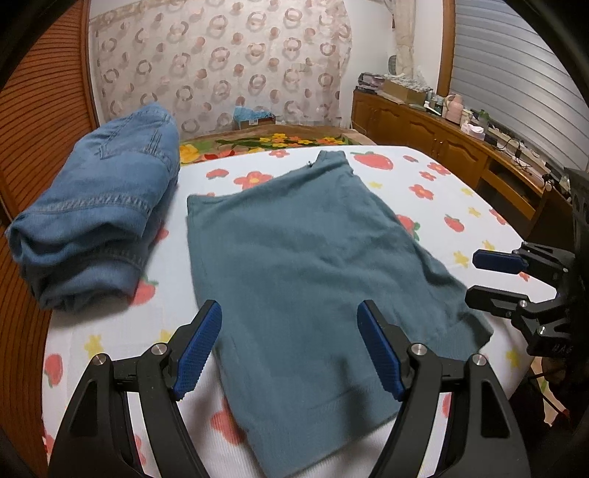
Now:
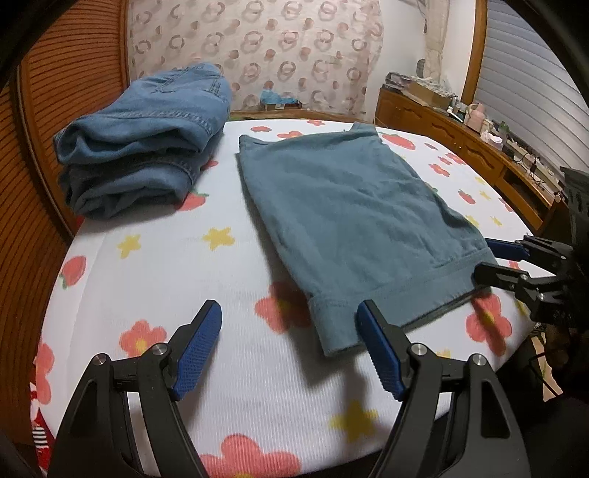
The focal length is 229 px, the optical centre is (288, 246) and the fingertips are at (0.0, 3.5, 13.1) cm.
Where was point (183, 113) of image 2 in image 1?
[113, 196]
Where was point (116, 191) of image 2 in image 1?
[69, 293]
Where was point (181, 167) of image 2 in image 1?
[123, 259]
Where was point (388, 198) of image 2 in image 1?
[357, 260]
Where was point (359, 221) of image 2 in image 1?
[317, 310]
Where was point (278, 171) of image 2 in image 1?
[228, 244]
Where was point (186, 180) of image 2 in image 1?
[131, 271]
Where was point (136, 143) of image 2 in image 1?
[71, 244]
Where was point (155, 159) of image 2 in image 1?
[96, 254]
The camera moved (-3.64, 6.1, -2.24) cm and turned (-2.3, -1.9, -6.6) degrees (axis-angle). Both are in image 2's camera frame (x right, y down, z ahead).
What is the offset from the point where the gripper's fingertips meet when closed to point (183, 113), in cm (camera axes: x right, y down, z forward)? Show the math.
Match in image 1: (113, 196)
Lens distortion: too large to triangulate
Depth ≈ 17.1 cm
Right of the camera ≈ -9.8 cm
Down from the camera ≈ -12.5 cm
Offset = (right, down, depth) − fingertips = (-9.8, -12.5, 17.1) − (0.0, 3.5, 13.1) = (-9.8, -16.0, 4.0) cm
Would closing now pinch that exact spot? no
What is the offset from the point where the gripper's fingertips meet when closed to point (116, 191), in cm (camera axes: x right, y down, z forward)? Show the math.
Match in image 1: (69, 293)
Lens distortion: too large to triangulate
Depth ≈ 15.3 cm
Right of the camera ≈ -14.9 cm
Down from the camera ≈ -4.8 cm
Offset = (right, down, depth) − fingertips = (-14.9, -4.8, 15.3) − (0.0, 3.5, 13.1) = (-14.9, -8.3, 2.2) cm
Would closing now pinch that exact spot? no
